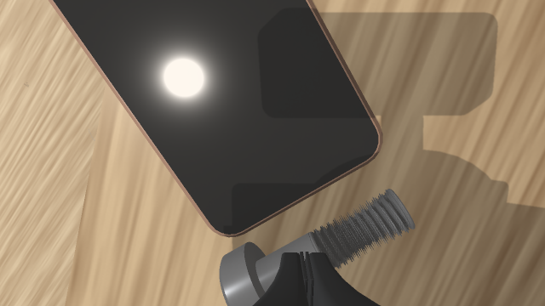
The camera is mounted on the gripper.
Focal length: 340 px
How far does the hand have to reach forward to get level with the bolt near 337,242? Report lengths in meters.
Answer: 0.008
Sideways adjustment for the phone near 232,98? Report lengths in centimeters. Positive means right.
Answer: -2.3
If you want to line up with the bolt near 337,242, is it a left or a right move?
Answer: right
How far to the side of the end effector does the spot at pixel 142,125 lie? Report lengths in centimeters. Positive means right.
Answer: -5.4
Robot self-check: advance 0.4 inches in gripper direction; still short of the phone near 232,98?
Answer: yes
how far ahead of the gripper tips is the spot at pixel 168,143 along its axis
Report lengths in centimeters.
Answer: 2.0
